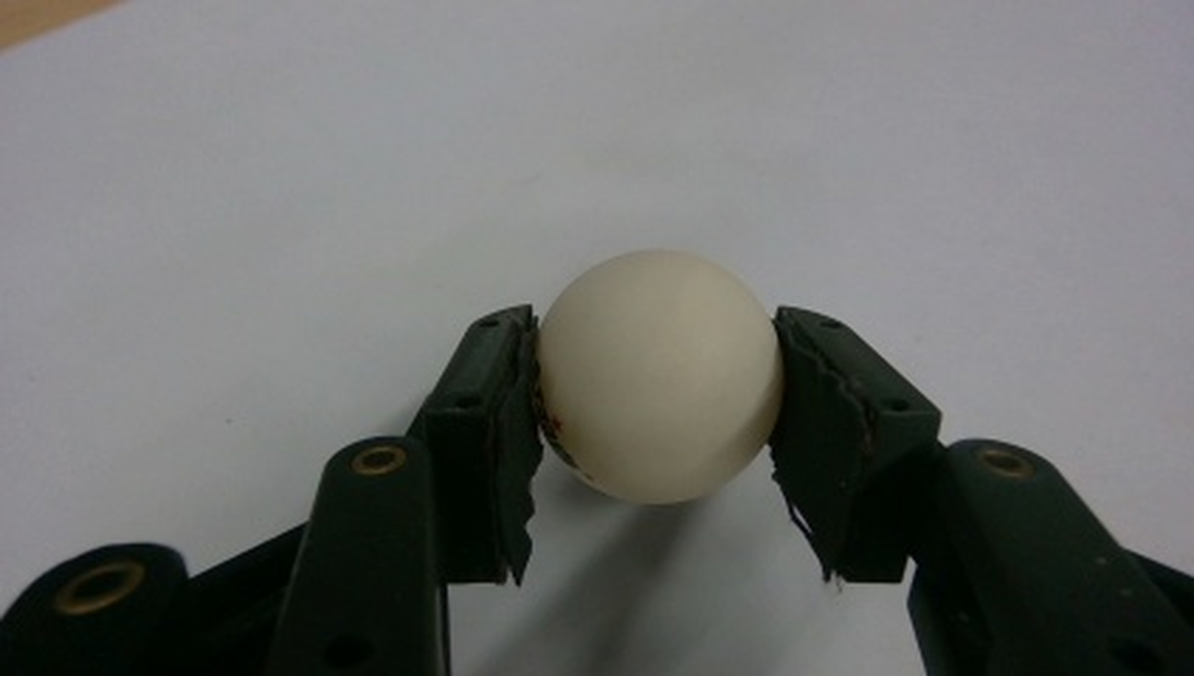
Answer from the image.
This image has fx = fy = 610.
1. How wide is the white ball at (660, 364) from the gripper's point of view in mm? Leave out the unit.
35
